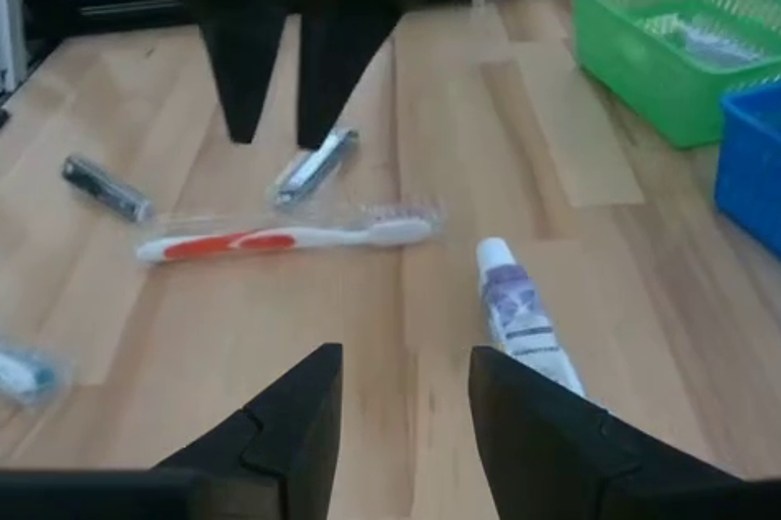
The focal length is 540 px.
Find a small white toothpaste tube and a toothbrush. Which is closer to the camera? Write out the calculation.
Small white toothpaste tube: pixel (518, 320), depth ≈ 22.1 cm
Toothbrush: pixel (408, 229), depth ≈ 27.5 cm
Comparison: 22.1 < 27.5
Closer to the camera: small white toothpaste tube
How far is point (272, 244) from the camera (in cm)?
28.5
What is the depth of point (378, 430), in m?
0.212
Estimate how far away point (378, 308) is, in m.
0.255
